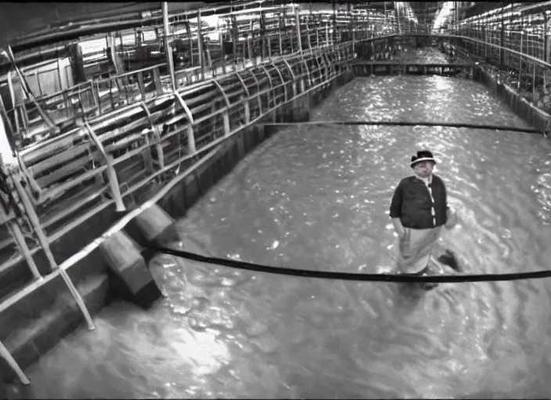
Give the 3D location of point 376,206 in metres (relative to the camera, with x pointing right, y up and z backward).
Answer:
(1.26, -0.08, -6.42)

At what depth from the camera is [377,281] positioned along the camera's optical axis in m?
4.60

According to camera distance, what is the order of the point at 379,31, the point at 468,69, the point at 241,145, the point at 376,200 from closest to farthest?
the point at 376,200 < the point at 241,145 < the point at 468,69 < the point at 379,31

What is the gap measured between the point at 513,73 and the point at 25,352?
552 inches

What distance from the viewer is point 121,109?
209 inches

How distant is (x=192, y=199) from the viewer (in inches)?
264

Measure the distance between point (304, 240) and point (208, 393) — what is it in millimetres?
2454

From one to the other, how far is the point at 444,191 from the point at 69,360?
3.29 m

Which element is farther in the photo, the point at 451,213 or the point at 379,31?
the point at 379,31

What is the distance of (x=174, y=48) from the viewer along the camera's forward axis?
11.5 m

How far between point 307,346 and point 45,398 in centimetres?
185

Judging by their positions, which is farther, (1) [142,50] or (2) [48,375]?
(1) [142,50]

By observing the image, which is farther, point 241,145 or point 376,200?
point 241,145

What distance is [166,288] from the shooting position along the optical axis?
15.4 feet

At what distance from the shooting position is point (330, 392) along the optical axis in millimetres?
3461

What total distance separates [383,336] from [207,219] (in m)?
2.87

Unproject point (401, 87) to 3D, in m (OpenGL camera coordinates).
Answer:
(3.97, 3.55, -16.28)

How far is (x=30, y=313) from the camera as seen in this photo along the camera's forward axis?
3814 millimetres

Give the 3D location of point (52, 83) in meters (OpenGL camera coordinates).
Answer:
(-3.19, 1.66, -7.36)

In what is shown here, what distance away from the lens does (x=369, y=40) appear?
2573 centimetres

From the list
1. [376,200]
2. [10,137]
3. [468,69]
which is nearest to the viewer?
[10,137]

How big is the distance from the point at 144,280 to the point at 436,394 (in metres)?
2.49

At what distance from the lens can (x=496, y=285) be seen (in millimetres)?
4664
